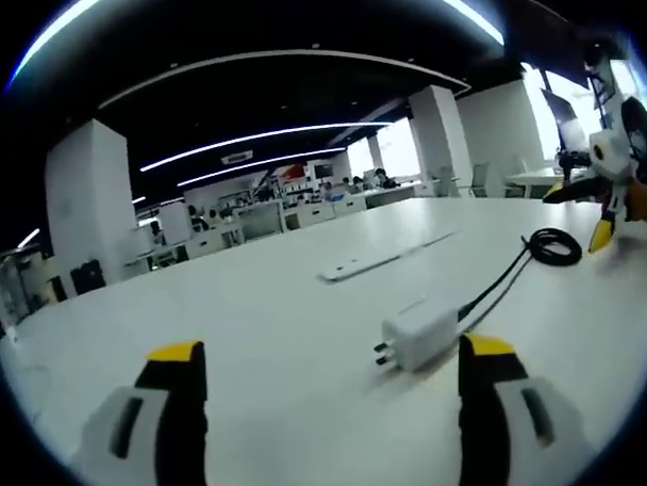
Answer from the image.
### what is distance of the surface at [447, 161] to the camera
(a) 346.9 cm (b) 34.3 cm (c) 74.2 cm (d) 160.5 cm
a

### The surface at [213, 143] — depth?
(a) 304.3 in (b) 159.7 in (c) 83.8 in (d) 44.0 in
b

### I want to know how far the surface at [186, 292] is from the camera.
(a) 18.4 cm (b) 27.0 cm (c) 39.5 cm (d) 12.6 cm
c

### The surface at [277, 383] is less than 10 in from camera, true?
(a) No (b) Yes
b

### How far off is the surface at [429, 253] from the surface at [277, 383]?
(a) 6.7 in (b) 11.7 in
b

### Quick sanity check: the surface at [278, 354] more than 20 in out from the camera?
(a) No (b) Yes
a

